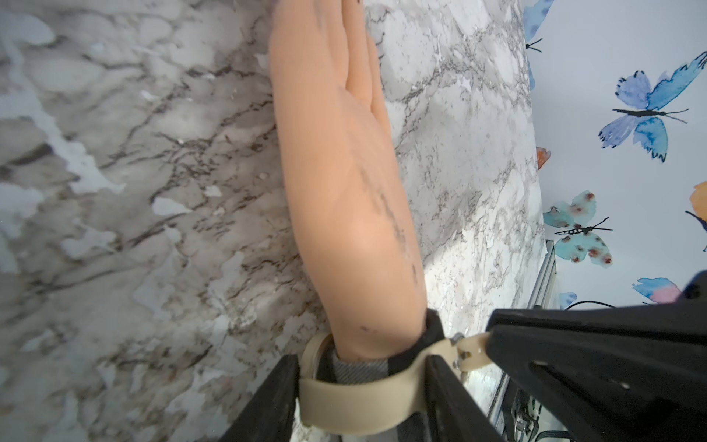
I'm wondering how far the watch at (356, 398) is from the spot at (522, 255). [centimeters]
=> Roughly 39.0 cm in a straight line.
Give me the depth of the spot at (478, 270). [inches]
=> I'd estimate 9.9 in.
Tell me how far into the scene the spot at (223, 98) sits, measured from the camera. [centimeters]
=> Its depth is about 8.9 cm.
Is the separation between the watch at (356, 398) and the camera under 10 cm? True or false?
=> true
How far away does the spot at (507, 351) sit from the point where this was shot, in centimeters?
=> Looks like 9.4 cm.
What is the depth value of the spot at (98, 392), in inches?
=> Depth: 2.6 in.
